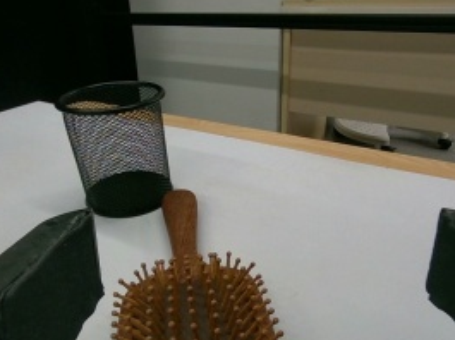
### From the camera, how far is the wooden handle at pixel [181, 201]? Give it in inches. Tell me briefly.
Depth: 12.4 inches.

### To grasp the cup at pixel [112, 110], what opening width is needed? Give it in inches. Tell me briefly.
Close to 3.0 inches.

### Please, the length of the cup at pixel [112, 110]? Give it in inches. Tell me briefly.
Roughly 5.0 inches at its longest.

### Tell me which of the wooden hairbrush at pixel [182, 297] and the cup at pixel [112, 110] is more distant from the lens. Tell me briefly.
The farther one is the cup.

